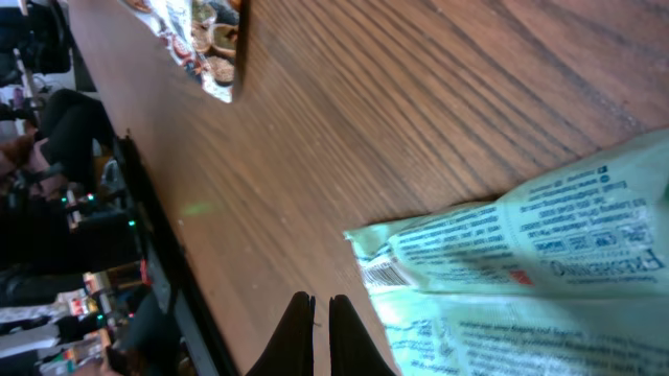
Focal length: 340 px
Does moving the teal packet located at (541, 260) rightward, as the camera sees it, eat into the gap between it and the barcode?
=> no
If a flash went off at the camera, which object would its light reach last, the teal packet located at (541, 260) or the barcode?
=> the barcode
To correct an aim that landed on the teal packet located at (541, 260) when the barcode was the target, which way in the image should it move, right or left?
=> left
